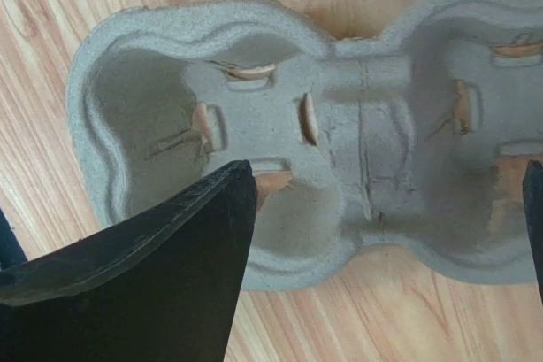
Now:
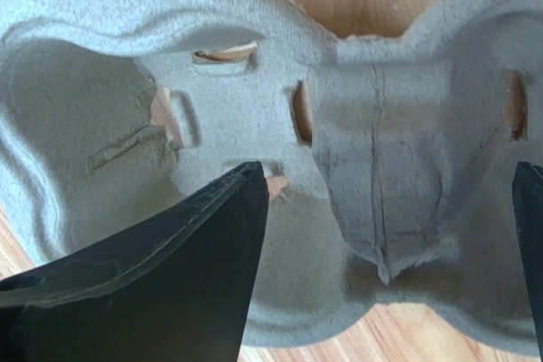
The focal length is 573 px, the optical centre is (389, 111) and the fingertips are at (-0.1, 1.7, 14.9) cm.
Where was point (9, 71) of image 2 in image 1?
[104, 74]
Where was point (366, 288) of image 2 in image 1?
[355, 232]
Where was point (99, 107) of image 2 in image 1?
[158, 110]
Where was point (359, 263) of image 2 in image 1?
[349, 215]
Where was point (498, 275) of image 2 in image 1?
[453, 226]
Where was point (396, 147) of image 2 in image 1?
[375, 112]
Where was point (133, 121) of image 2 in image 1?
[179, 125]
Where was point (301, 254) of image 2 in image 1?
[304, 223]
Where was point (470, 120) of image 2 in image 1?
[428, 104]
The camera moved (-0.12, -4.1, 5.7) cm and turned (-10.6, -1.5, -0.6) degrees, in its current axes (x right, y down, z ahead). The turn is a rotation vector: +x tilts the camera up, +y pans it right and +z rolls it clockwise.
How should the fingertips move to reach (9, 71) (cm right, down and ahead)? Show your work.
Match in image 1: (104, 74)
Lens distortion: small
With the camera's turn undone = (104, 74) rotated by (10.6, 1.5, 0.6) degrees = (115, -37)
Disparity in y = -37 - 71 = -108 px
Pixels from centre = -37 - 111 = -148 px
Depth = (focal length * move down - pixels from centre * move ahead) / disparity = (573 * (-4.1) - (-148) * 5.7) / (-108) = (-2349.3 - (-843.6)) / (-108) = -1505.7 / (-108) = 13.9 cm
Right of the camera = (x - centre x) * depth / focal length = (9 - 389) * 13.9 / 573 = -9.2 cm
Down from the camera = (y - centre y) * depth / focal length = (71 - 111) * 13.9 / 573 = -1.0 cm
From the fingertips = (right, down, depth) - fingertips = (-9.2, -1.0, 13.9) - (-0.1, 1.7, 14.9) = (-9.1, -2.7, -1.0) cm
Between the fingers? no
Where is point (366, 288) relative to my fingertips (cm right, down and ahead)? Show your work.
Match in image 1: (355, 232)
Lens distortion: small
With the camera's turn undone = (355, 232) rotated by (10.6, 1.5, 0.6) degrees = (370, 124)
Disparity in y = 124 - 288 = -164 px
Pixels from centre = 124 - 111 = 13 px
Depth = (focal length * move down - pixels from centre * move ahead) / disparity = (573 * (-4.1) - 13 * 5.7) / (-164) = (-2349.3 - 74.1) / (-164) = -2423.4 / (-164) = 14.8 cm
Right of the camera = (x - centre x) * depth / focal length = (366 - 389) * 14.8 / 573 = -0.6 cm
Down from the camera = (y - centre y) * depth / focal length = (288 - 111) * 14.8 / 573 = 4.6 cm
From the fingertips = (right, down, depth) - fingertips = (-0.6, 4.6, 14.8) - (-0.1, 1.7, 14.9) = (-0.5, 2.9, -0.1) cm
Between the fingers? maybe
